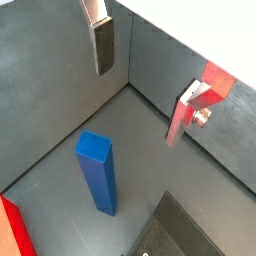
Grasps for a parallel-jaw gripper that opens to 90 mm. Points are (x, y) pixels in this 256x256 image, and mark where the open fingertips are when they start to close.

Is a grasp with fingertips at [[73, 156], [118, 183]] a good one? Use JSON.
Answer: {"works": true}

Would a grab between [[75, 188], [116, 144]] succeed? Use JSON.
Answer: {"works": true}

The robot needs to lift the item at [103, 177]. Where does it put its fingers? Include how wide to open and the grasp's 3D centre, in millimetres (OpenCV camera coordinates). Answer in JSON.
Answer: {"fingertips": [[79, 193], [113, 140]], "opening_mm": 60, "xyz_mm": [-31, 31, 177]}

